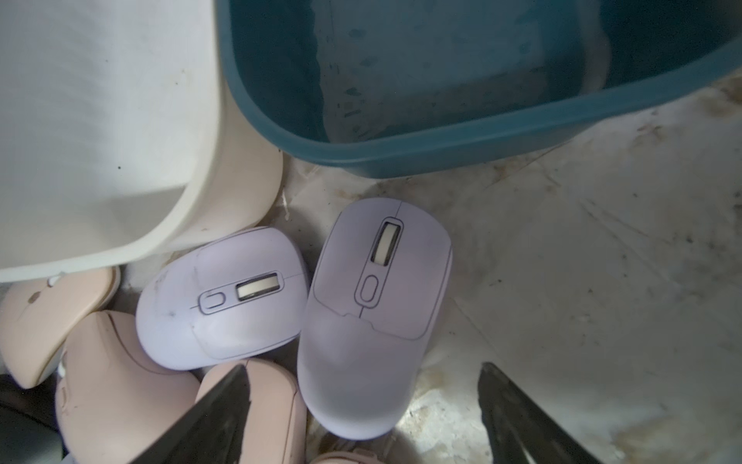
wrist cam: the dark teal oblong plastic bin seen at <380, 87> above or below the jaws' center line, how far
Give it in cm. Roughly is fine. 9 cm up
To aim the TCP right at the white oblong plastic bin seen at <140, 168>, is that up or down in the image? up
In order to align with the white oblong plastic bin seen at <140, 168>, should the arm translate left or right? left
